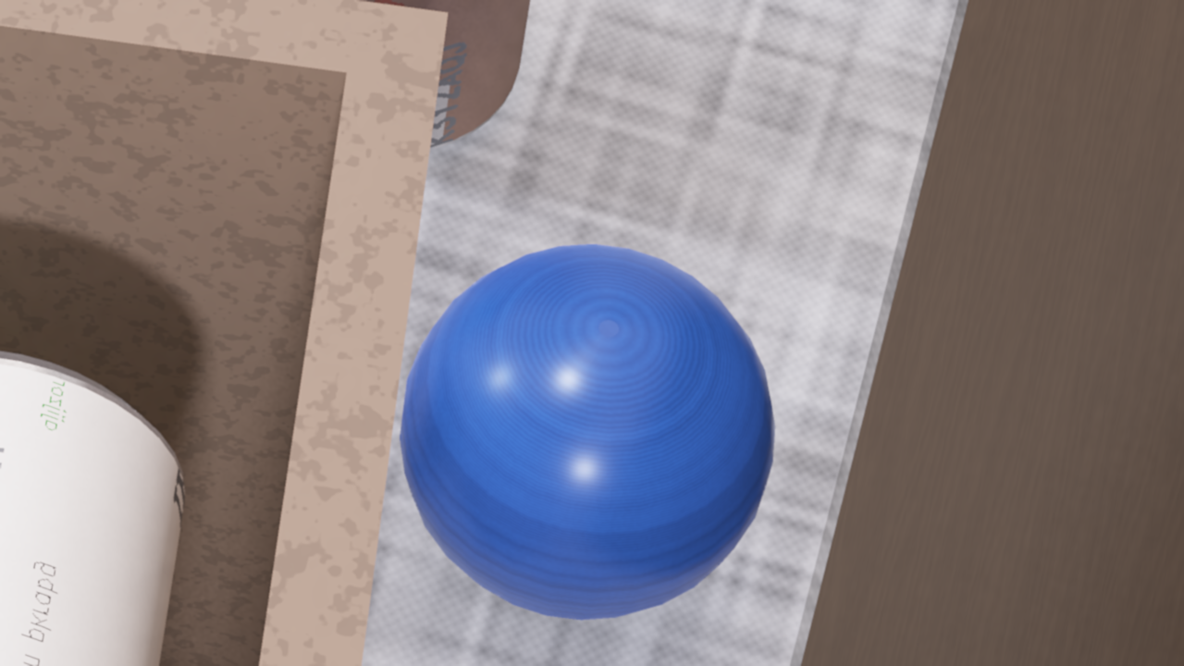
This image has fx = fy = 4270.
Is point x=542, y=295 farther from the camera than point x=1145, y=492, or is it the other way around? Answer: From the camera's viewpoint, the farther of point x=542, y=295 and point x=1145, y=492 is point x=1145, y=492.
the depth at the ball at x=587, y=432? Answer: Seen from the camera, the ball at x=587, y=432 lies at a depth of 72.7cm.
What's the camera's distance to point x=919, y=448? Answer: The camera is separated from point x=919, y=448 by 172.9cm.
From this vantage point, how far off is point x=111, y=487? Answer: Relative to the camera, point x=111, y=487 sits at a depth of 55.8cm.
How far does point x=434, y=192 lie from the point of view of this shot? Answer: The scene depth at point x=434, y=192 is 82.6cm.
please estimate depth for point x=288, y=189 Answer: The distance between the lens and point x=288, y=189 is 58.8cm.
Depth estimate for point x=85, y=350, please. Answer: From where the picture was taken, point x=85, y=350 is about 62.6cm away.
